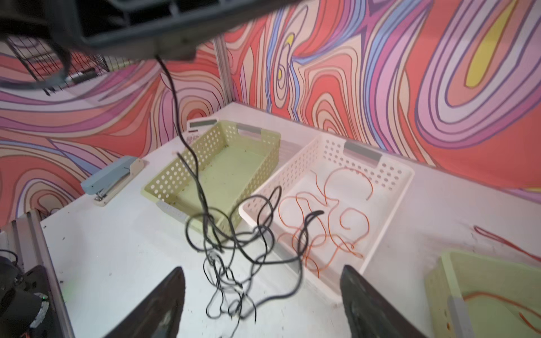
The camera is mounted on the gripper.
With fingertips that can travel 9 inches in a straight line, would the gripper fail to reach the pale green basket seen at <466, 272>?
Yes
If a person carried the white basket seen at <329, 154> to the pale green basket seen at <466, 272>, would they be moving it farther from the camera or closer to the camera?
Closer
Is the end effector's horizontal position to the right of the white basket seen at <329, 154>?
No
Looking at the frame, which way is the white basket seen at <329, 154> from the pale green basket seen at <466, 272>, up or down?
Up
